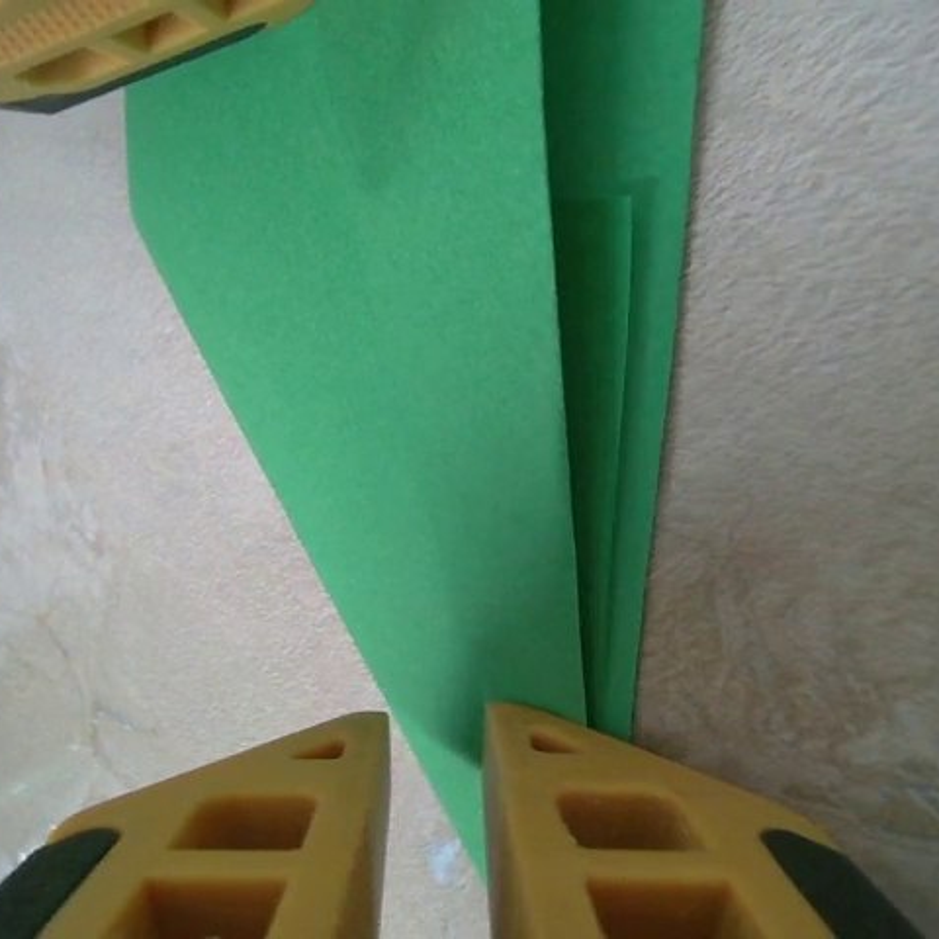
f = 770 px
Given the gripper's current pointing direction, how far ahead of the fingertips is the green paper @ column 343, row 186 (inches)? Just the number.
1.1
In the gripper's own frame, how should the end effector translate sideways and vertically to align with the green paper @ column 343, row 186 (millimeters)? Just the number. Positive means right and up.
-12, 61
